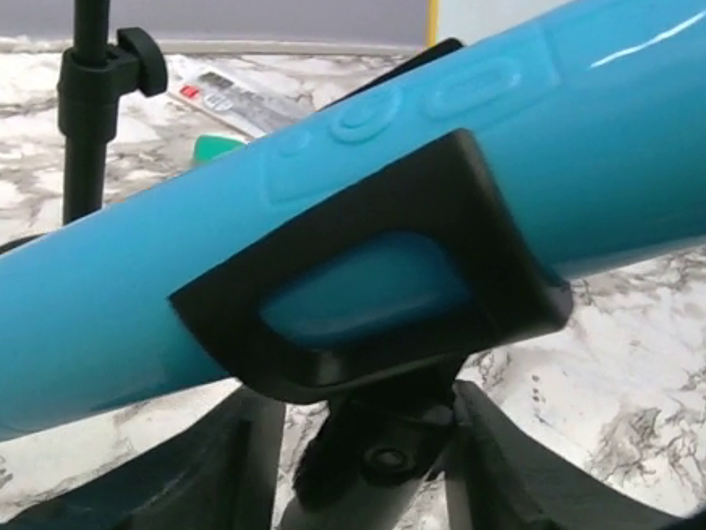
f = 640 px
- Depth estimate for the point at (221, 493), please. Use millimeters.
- Depth: 95 mm.
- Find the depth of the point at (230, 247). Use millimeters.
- I'd estimate 85 mm.
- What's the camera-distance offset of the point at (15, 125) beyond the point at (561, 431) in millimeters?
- About 60 mm further away.
